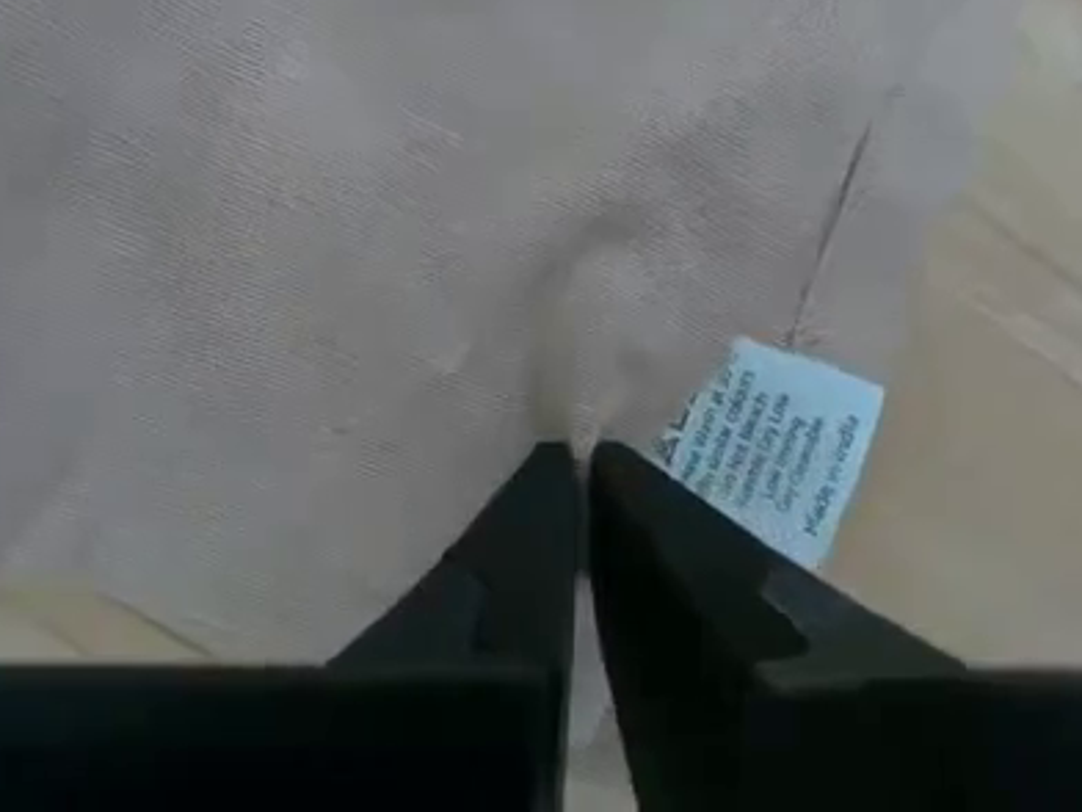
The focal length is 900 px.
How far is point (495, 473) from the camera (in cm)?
11.4
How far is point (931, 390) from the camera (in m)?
0.12
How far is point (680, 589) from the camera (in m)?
0.07
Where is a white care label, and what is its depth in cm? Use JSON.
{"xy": [776, 451], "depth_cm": 11.6}
